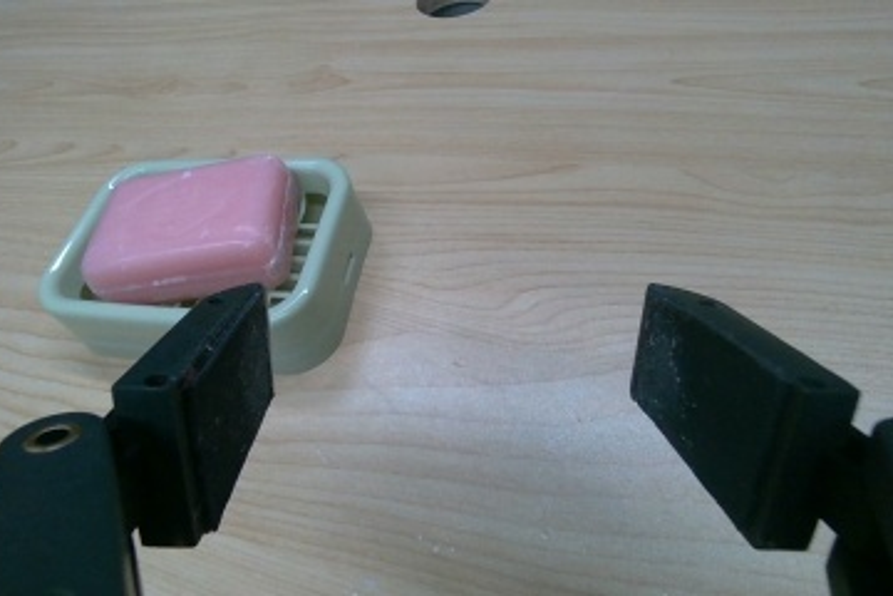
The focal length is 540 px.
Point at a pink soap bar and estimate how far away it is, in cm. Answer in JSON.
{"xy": [194, 229], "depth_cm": 19.9}
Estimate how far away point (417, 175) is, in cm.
25.7
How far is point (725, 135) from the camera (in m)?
0.236
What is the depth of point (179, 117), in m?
0.324
